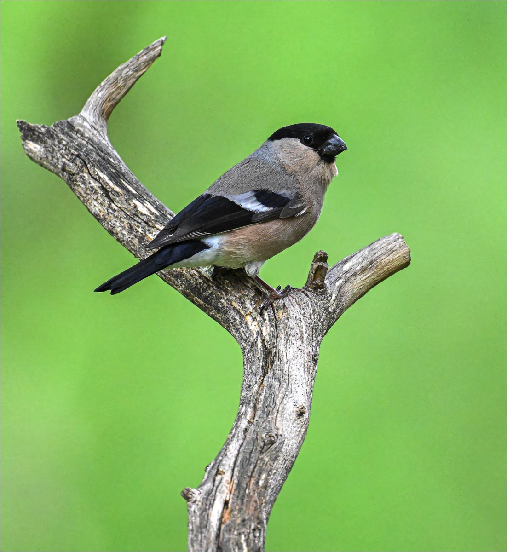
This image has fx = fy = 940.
The bird located at (247, 210): how long?
[A] 19 mm
[B] 148 mm
[C] 38 mm
[D] 75 mm
Answer: [B]
How wide do my fingers need to spread to hold the bird located at (247, 210)?
[A] 68 mm
[B] 103 mm
Answer: [A]
Give me the depth of the bird located at (247, 210).
[A] 475 mm
[B] 854 mm
Answer: [A]
